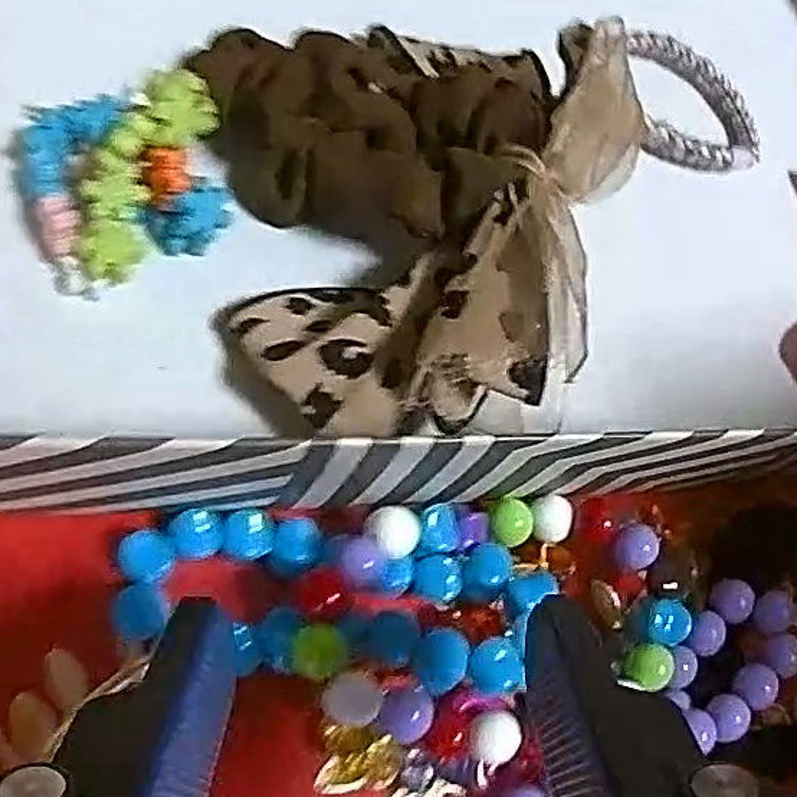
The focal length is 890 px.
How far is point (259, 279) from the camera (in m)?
0.180
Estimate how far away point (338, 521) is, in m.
0.158
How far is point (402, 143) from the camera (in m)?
0.185
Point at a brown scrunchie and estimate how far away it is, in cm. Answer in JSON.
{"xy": [354, 130], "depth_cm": 18.2}
